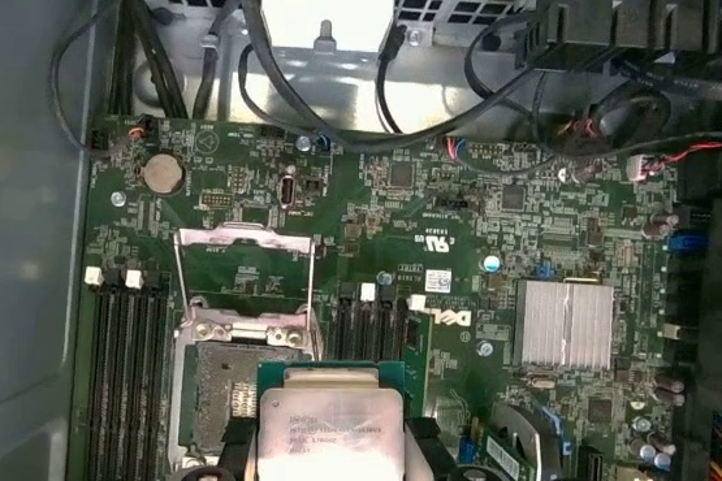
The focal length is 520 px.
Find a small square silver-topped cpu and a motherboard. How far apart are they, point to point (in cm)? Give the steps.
Small square silver-topped cpu: at (329, 454), depth ≈ 15.2 cm
Motherboard: at (515, 291), depth ≈ 26.4 cm
Difference in the image plane ≈ 10.8 cm
Depth difference = 26.4 − 15.2 = 11.2 cm
Straight-line distance = √(difference in the image plane² + depth difference²) = √(10.8² + 11.2²) = 15.6 cm
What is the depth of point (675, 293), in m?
0.26
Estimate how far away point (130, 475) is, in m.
0.26
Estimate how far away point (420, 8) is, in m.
0.26
